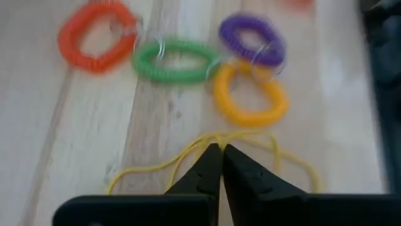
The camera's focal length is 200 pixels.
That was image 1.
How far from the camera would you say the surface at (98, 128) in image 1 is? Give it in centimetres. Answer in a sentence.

The estimated depth of the surface at (98, 128) in image 1 from the camera is 13.2 cm.

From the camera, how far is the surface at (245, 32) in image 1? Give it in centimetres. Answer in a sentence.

Relative to the camera, the surface at (245, 32) in image 1 sits at a depth of 16.4 cm.

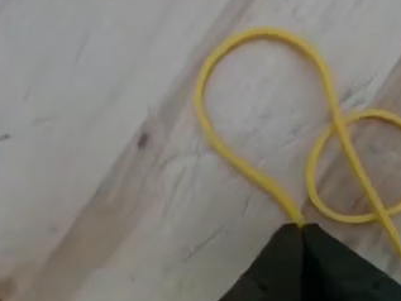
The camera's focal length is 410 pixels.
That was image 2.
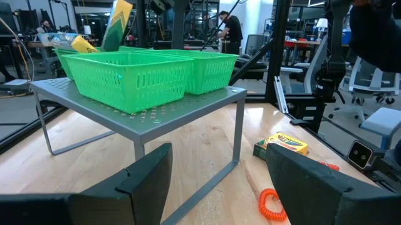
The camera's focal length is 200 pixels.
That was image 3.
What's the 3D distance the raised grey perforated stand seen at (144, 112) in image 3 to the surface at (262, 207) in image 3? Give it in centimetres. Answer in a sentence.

The distance of the raised grey perforated stand seen at (144, 112) in image 3 from the surface at (262, 207) in image 3 is about 21.8 cm.

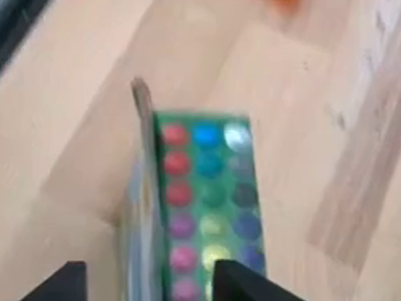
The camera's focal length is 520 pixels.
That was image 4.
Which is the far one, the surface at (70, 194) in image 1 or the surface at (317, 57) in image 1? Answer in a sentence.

Between the surface at (70, 194) in image 1 and the surface at (317, 57) in image 1, the more distant from the lens is the surface at (317, 57) in image 1.

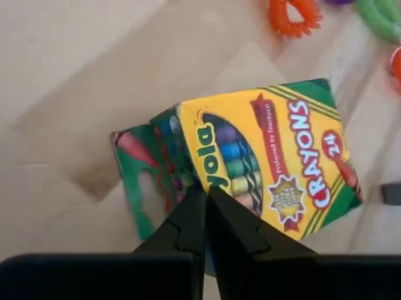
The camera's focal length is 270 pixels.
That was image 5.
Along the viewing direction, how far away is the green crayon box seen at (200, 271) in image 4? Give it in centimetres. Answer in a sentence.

Looking through the camera, the green crayon box seen at (200, 271) in image 4 is about 12.6 cm away.

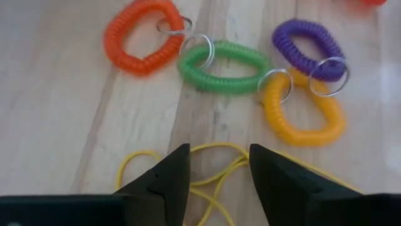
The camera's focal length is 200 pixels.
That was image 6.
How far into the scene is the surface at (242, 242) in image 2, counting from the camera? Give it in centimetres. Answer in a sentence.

The depth of the surface at (242, 242) in image 2 is 10.4 cm.

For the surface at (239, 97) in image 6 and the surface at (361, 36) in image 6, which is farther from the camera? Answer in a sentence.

From the camera's viewpoint, the farther of the surface at (239, 97) in image 6 and the surface at (361, 36) in image 6 is the surface at (361, 36) in image 6.

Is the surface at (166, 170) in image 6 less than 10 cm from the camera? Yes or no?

Yes

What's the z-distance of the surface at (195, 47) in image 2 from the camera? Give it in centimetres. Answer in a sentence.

The estimated depth of the surface at (195, 47) in image 2 from the camera is 10.7 cm.

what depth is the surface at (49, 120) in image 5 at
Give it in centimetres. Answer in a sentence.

The camera is separated from the surface at (49, 120) in image 5 by 10.6 cm.

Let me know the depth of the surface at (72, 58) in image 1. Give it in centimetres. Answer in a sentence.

In camera coordinates, the surface at (72, 58) in image 1 has a depth of 13.4 cm.

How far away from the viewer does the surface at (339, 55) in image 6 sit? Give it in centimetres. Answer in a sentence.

Seen from the camera, the surface at (339, 55) in image 6 lies at a depth of 13.5 cm.

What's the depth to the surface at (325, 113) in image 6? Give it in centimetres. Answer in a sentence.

The distance from the camera to the surface at (325, 113) in image 6 is 13.6 cm.

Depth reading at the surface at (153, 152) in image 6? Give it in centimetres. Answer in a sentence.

The distance from the camera to the surface at (153, 152) in image 6 comes out to 12.3 cm.

